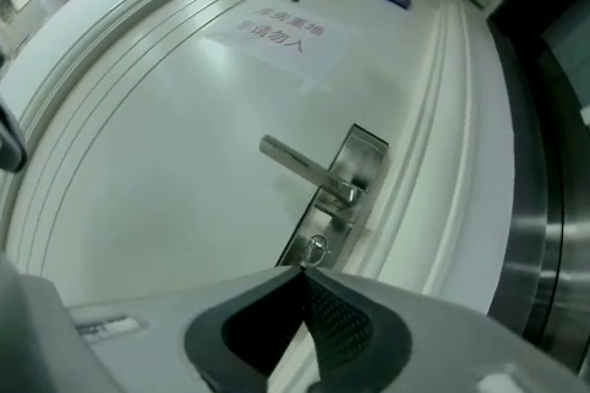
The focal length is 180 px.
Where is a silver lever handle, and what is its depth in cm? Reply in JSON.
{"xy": [294, 160], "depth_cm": 20.4}
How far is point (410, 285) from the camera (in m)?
0.186
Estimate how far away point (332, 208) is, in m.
0.244
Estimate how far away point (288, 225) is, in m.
0.242
